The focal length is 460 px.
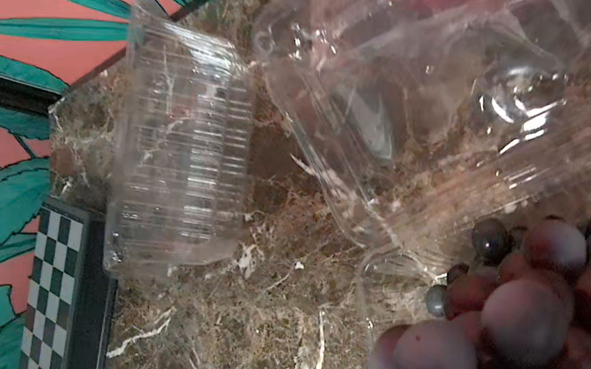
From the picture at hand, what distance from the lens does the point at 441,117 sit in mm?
299

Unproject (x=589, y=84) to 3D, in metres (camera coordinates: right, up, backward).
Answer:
(0.163, 0.054, -0.233)

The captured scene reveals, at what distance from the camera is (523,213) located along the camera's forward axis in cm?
24.8

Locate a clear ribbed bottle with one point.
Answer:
[177,144]

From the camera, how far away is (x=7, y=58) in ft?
2.31

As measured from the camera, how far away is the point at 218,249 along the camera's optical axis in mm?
419

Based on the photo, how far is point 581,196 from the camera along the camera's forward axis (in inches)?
8.87

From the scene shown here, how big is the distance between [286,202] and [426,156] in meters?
0.14

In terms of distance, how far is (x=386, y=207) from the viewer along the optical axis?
32.1cm

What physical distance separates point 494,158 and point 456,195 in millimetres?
32

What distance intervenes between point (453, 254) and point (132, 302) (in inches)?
15.36

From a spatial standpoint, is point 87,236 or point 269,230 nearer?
point 269,230

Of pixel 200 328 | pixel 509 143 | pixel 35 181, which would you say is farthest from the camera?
pixel 35 181

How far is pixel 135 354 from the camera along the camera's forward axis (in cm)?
53.0

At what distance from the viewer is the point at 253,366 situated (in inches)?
15.62

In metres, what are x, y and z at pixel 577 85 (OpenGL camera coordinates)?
(0.158, 0.054, -0.237)

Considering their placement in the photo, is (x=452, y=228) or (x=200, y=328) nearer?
(x=452, y=228)

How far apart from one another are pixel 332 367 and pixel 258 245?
0.12 metres
